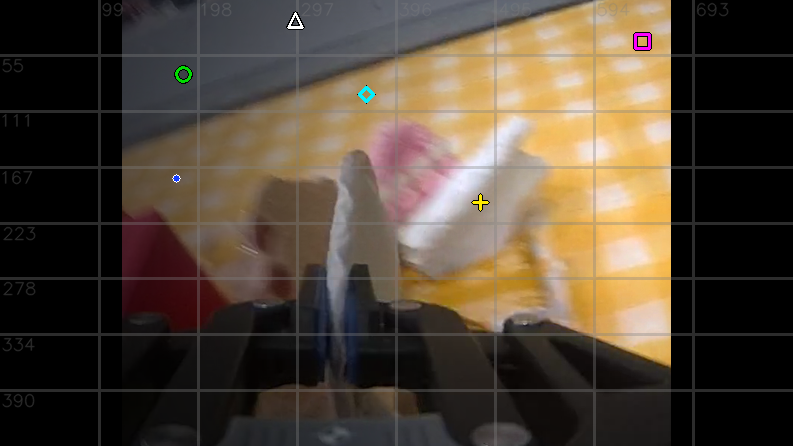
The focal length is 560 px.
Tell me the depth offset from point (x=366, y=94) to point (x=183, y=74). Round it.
In this image, point (x=183, y=74) is behind point (x=366, y=94) by roughly 133 centimetres.
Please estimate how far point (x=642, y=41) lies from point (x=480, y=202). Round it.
The direct distance between point (x=642, y=41) and point (x=480, y=202) works out to 31 centimetres.
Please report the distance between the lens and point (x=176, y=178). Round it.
The distance between the camera and point (x=176, y=178) comes out to 66 centimetres.
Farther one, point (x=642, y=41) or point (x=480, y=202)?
Between point (x=642, y=41) and point (x=480, y=202), the more distant from the lens is point (x=642, y=41).
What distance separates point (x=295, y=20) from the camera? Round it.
Point (x=295, y=20) sits 182 centimetres from the camera.
